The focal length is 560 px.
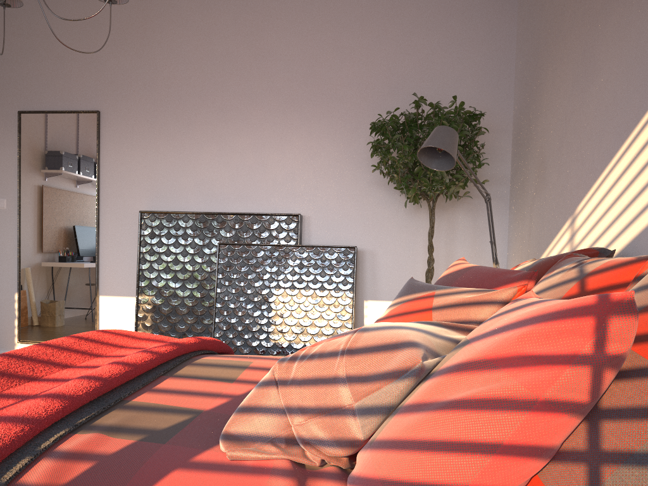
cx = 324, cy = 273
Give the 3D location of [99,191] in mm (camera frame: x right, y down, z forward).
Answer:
(-1762, -647, 4401)

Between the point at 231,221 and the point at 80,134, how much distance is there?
1422 millimetres

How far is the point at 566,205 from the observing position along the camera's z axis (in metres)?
2.63

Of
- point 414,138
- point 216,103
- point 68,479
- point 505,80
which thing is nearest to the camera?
point 68,479

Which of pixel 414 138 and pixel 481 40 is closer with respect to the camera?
pixel 414 138

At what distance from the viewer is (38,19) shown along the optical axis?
4.41 metres

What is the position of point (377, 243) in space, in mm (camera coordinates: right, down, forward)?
(395, -221, 4135)

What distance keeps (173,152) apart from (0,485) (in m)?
3.51

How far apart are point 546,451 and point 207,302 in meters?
3.55

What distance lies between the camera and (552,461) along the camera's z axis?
2.97 feet

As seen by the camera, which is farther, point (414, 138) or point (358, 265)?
point (358, 265)

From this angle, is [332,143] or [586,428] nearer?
[586,428]

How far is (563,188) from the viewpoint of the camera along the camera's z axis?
2.68 meters

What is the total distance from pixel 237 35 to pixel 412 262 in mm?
2141

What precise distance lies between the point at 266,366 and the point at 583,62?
188 cm

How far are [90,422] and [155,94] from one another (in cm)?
343

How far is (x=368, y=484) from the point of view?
97 cm

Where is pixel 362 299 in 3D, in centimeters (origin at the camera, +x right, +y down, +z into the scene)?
(28, 19, 417)

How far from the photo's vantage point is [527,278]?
5.98 feet

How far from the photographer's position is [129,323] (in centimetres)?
442

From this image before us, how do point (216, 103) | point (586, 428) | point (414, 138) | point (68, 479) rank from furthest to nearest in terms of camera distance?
point (216, 103), point (414, 138), point (68, 479), point (586, 428)

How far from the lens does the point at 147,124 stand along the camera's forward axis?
433 centimetres

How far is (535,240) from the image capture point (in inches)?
126
